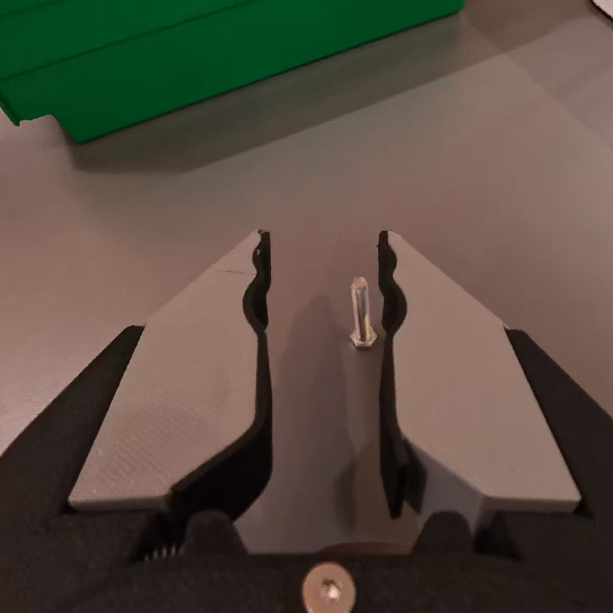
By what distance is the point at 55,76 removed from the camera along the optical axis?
0.222 meters

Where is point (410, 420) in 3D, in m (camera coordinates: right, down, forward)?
(0.017, 0.018, 0.075)

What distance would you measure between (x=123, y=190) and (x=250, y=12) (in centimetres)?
11.6

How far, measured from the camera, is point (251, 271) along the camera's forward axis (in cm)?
11.2

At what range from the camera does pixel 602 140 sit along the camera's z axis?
0.233m

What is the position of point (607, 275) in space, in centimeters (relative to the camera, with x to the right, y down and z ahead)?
(13.5, -1.5, 19.8)

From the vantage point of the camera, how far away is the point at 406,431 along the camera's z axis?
0.073 metres

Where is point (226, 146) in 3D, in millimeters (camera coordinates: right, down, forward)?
(-44, -92, 254)

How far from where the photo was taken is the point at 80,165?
257 millimetres

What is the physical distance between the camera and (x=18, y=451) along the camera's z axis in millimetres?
72

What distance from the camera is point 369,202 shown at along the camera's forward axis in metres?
0.228

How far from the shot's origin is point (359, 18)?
0.863 feet

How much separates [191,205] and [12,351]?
4.10 inches

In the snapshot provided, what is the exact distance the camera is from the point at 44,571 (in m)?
0.059
